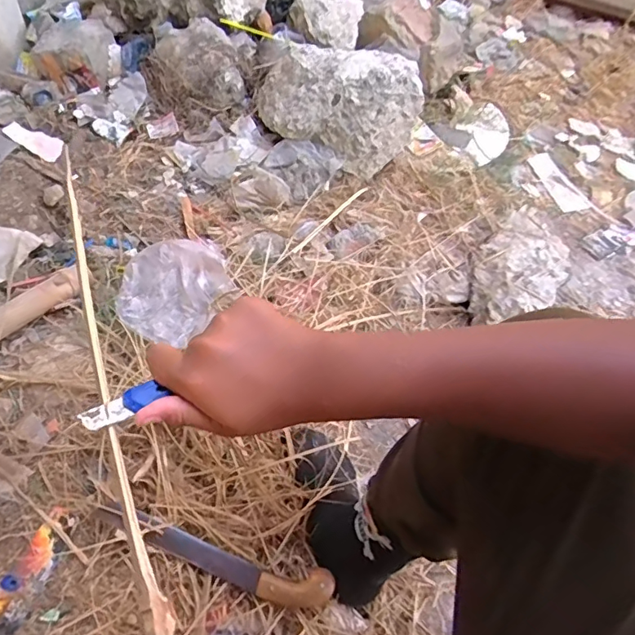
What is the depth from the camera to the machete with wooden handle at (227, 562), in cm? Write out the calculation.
Edges: (96, 515), (335, 589)
Actual span parallel to the image plane: about 32.9 cm
Span in the image = sqrt((335 - 96)^2 + (589 - 515)^2) = 250 px
Focal length: about 490 px
Distance from the camera = focal length * actual span / span in the image = 490 * 32.9 / 250 = 64.5 cm
